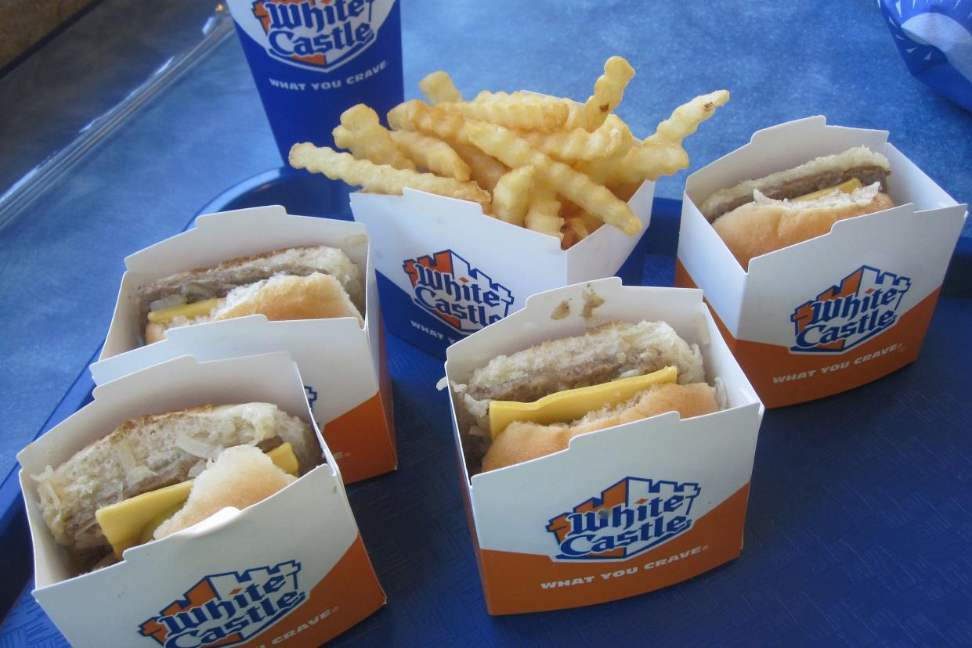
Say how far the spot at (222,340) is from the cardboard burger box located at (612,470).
4 in
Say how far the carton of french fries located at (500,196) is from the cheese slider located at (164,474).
4 in
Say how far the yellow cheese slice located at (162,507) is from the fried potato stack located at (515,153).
5 in
